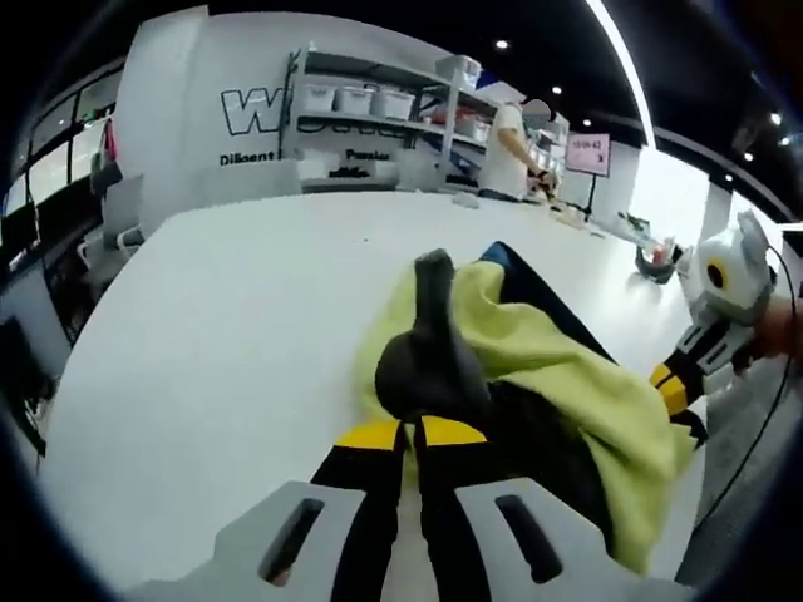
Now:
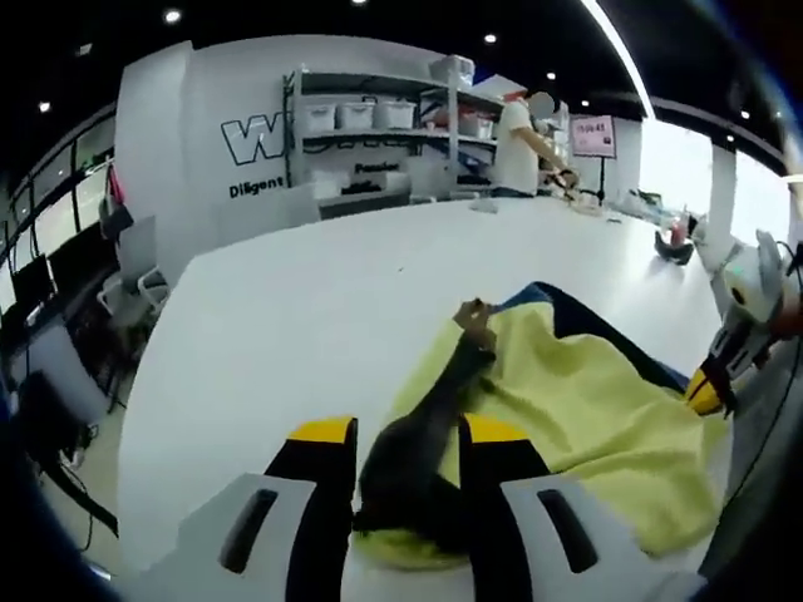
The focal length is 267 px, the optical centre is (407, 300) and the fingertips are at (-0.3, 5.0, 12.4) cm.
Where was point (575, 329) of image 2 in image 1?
[520, 298]
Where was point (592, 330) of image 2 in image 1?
[536, 302]
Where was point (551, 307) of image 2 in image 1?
[502, 271]
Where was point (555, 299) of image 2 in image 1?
[512, 264]
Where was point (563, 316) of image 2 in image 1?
[514, 284]
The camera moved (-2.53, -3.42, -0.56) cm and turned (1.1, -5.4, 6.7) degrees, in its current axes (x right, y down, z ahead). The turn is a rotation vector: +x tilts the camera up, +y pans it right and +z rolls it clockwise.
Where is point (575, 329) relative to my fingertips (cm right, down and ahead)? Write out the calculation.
Match in image 1: (520, 298)
Lens distortion: too large to triangulate
Depth by eye ≈ 24.8 cm
Right of the camera ≈ 18.4 cm
Down from the camera ≈ 3.1 cm
From the fingertips = (right, down, depth) − fingertips = (18.4, 3.1, 24.8) − (-0.3, 5.0, 12.4) = (18.7, -1.9, 12.4) cm
Between the fingers? no
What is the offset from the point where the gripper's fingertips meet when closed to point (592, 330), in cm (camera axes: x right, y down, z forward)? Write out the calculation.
Match in image 1: (536, 302)
Lens distortion: too large to triangulate
Depth by eye ≈ 23.0 cm
Right of the camera ≈ 19.6 cm
Down from the camera ≈ 3.2 cm
From the fingertips = (right, down, depth) − fingertips = (19.6, 3.2, 23.0) − (-0.3, 5.0, 12.4) = (19.9, -1.8, 10.6) cm
Between the fingers? no
